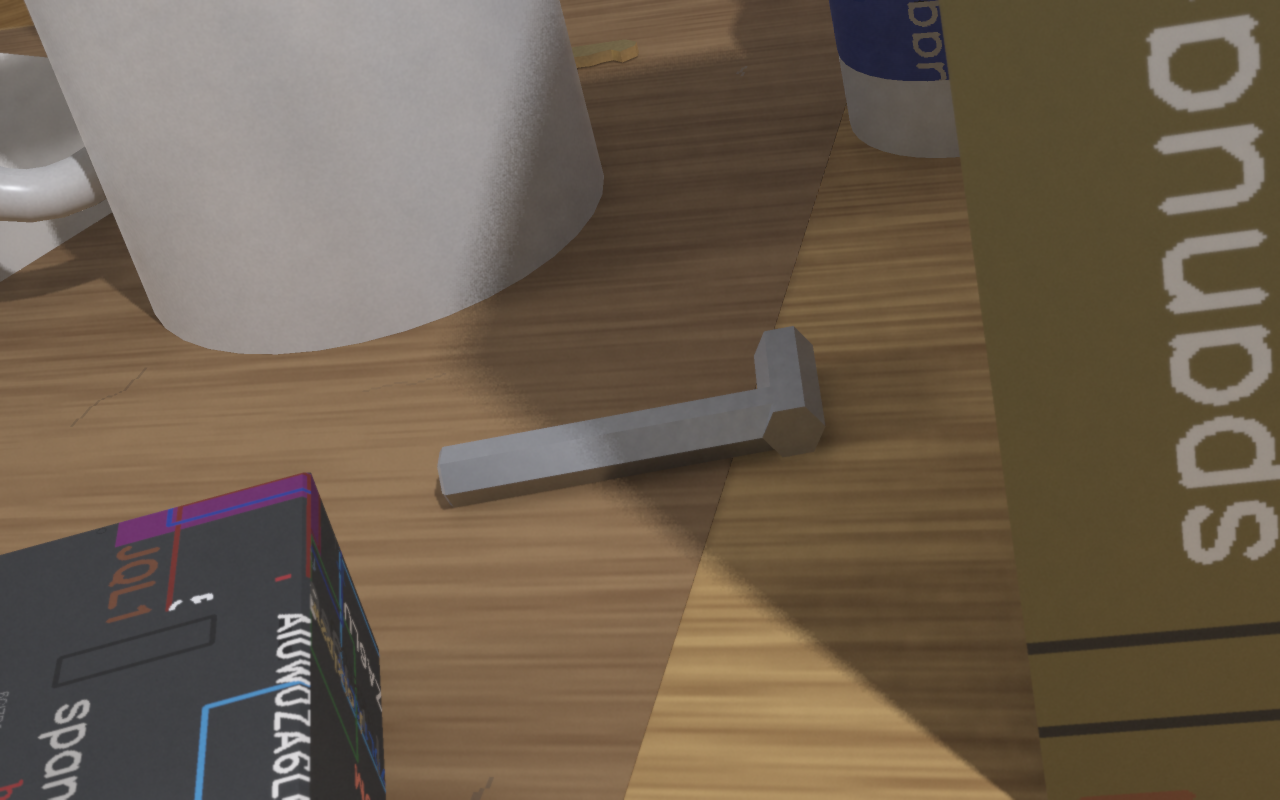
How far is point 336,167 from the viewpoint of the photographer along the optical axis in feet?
0.965

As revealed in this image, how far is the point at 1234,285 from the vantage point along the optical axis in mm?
150

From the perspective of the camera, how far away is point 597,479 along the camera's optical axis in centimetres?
25.9

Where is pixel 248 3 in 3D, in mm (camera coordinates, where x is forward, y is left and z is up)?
(279, 60, 61)

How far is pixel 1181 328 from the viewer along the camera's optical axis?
0.153m

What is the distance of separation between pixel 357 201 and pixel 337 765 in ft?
0.429

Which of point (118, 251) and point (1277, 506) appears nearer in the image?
point (1277, 506)

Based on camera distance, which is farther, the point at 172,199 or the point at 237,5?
the point at 172,199

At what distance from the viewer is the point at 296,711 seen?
18.2 cm

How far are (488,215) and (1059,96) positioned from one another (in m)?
0.177

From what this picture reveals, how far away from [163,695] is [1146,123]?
4.48 inches

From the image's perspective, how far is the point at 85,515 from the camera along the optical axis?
28.3 centimetres

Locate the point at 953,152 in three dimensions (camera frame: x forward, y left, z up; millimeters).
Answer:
(321, -56, 44)

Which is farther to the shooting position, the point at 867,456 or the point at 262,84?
the point at 262,84

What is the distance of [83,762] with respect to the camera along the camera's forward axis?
0.598 feet

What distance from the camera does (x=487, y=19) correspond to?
0.980ft

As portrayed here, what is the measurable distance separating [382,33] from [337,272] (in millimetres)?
42
